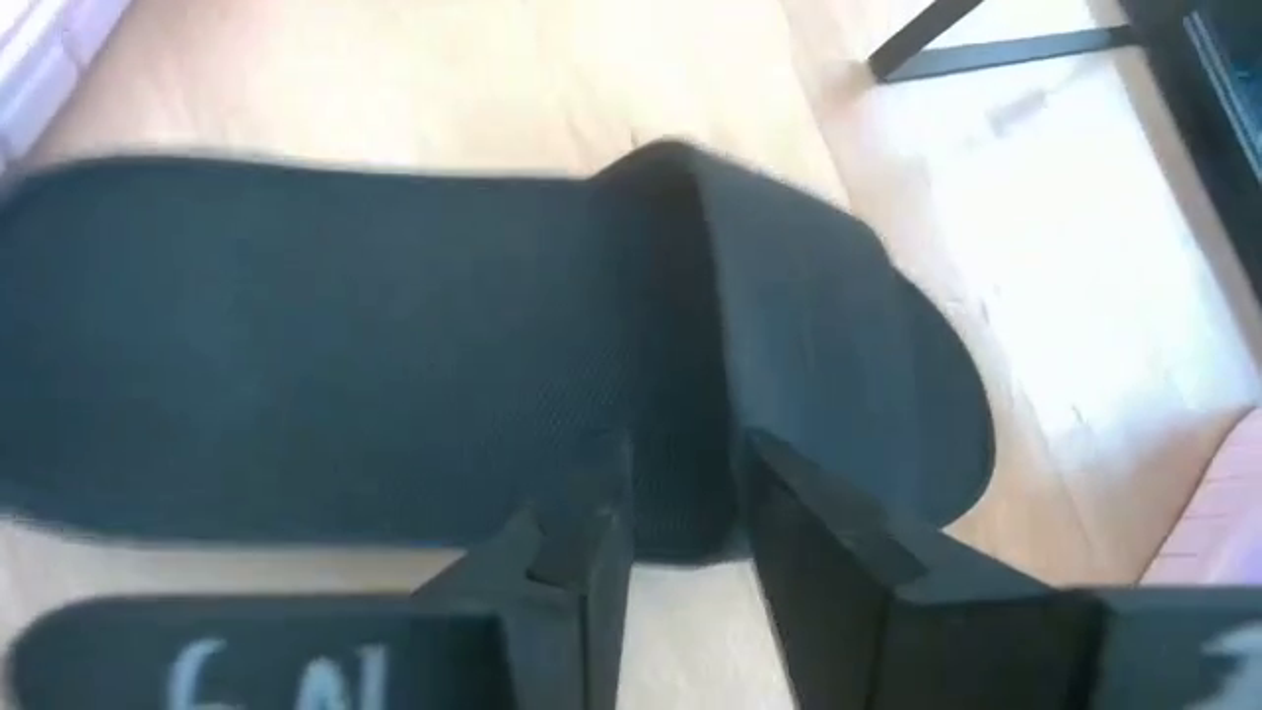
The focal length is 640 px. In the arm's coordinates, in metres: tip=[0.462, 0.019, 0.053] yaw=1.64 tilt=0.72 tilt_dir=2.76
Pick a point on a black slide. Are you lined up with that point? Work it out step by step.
Black slide: at (493, 338)
Going straight down, the gripper lands at: (589, 487)
Error right in the picture ≈ -0.029 m
Error up in the picture ≈ 0.029 m
Picture right, in the arm's axes = (cos(yaw), sin(yaw)) = (cos(1.64), sin(1.64)) = (-0.069, 0.998)
Picture up, in the arm's axes = (-sin(yaw), cos(yaw)) = (-0.998, -0.069)
Move = error right × picture right + error up × picture up = -0.029 × (-0.069, 0.998) + 0.029 × (-0.998, -0.069) = (-0.027, -0.031) m
Goal = tip + move = (0.462, 0.019) + (-0.027, -0.031) = (0.435, -0.012) m
Distance to move = √((-0.027)² + (-0.031)²) = 0.041 m
Lined up (within 0.02 m)? 0.041 ≥ 0.02, so no
